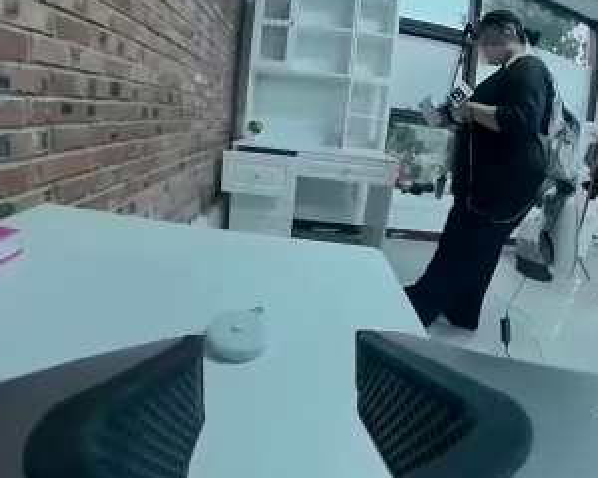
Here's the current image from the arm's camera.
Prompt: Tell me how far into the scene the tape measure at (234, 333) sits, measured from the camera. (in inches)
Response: about 9.6 inches

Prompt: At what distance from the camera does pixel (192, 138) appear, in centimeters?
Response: about 132.7 centimeters

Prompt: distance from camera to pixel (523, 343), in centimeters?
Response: about 141.9 centimeters

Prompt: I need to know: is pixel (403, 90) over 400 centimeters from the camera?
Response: no

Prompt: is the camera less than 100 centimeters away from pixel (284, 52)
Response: no

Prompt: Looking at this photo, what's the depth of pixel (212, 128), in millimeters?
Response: about 1624 millimeters

